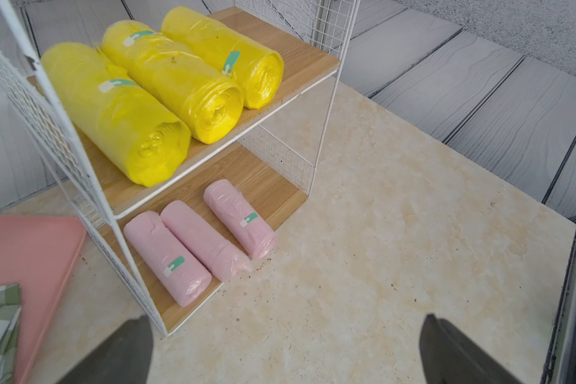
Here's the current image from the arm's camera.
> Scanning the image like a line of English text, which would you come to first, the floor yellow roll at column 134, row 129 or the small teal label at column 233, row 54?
the floor yellow roll
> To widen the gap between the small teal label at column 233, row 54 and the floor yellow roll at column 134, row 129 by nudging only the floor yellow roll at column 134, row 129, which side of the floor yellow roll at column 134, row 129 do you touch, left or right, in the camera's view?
right
